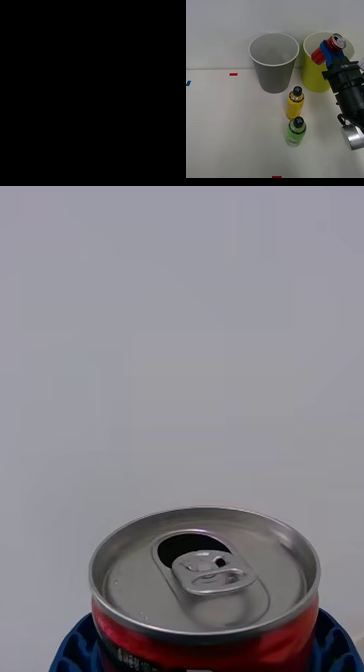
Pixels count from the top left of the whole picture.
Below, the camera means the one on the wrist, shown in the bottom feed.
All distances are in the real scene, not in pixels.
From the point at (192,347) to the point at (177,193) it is 13.1 centimeters.
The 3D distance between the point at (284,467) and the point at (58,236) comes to 29.4 centimeters.
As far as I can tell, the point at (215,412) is 35.7 centimeters from the camera.
